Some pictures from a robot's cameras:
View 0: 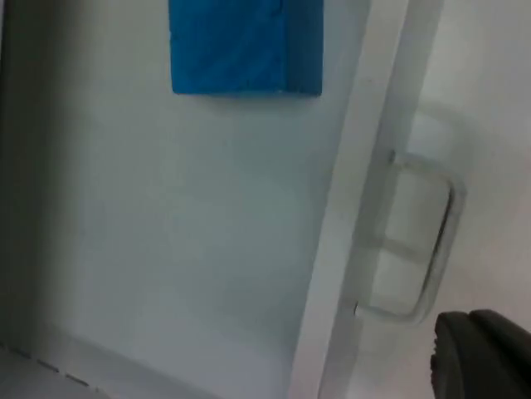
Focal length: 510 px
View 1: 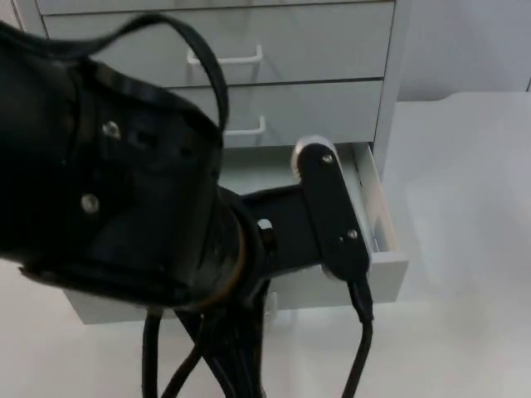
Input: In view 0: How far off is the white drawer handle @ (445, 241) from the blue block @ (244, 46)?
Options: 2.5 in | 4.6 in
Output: 4.6 in
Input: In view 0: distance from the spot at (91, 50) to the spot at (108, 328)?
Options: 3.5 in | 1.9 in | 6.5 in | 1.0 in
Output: 6.5 in
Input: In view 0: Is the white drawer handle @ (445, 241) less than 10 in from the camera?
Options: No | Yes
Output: Yes
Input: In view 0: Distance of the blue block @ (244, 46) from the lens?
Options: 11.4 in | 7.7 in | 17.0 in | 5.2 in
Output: 7.7 in
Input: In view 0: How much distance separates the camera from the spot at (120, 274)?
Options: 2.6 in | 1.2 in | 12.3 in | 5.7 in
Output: 12.3 in
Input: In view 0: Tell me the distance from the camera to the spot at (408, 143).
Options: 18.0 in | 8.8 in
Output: 8.8 in
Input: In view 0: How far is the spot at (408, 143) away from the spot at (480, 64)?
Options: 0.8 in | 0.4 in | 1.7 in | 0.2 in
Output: 1.7 in
